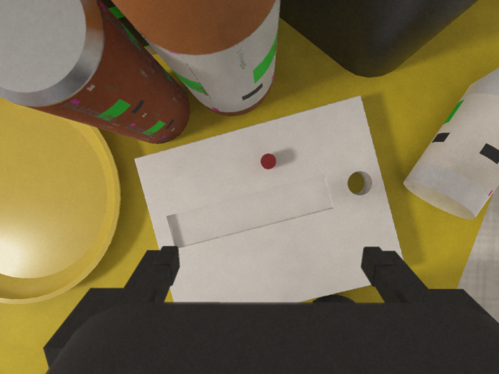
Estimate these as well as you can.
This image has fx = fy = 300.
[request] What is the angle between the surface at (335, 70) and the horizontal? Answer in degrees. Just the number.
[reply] 0
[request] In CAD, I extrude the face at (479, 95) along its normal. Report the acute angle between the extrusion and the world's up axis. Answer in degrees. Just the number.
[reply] 62
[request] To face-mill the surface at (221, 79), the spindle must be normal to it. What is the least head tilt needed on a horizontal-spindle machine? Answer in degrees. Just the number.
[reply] 0
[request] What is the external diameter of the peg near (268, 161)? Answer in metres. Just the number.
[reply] 0.011
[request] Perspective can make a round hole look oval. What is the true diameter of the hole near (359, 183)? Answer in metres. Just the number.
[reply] 0.018
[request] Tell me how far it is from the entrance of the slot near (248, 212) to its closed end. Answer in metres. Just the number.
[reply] 0.005
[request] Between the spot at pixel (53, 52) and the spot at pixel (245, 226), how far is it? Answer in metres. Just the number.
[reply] 0.158
